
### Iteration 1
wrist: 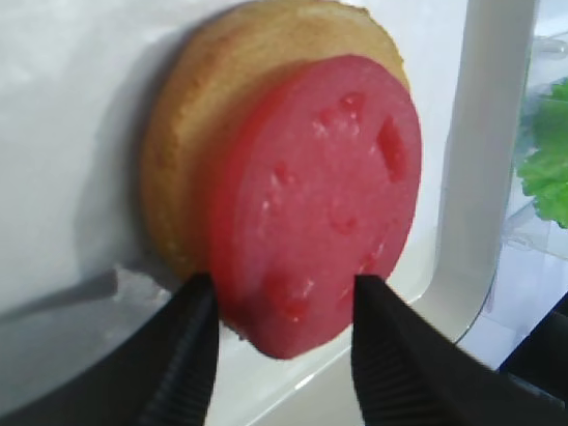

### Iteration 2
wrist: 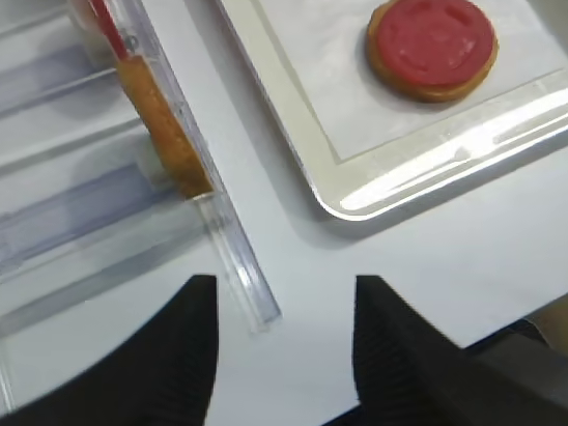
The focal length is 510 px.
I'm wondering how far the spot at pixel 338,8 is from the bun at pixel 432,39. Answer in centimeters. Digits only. 8.4
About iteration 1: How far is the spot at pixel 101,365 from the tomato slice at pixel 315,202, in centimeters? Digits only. 6.3
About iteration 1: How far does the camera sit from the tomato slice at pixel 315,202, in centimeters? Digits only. 12.4
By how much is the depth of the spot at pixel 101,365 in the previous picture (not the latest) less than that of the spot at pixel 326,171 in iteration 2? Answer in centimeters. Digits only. 28.8
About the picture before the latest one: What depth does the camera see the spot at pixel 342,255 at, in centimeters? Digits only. 13.9
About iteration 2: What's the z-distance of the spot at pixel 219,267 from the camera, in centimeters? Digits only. 35.1
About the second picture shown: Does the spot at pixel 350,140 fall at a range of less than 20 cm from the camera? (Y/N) N
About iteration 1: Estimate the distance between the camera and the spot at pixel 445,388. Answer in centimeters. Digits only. 7.2
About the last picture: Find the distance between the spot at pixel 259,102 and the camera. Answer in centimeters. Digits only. 39.2
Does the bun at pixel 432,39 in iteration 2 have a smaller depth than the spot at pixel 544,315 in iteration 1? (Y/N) Y
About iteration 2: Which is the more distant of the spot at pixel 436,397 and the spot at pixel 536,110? spot at pixel 536,110
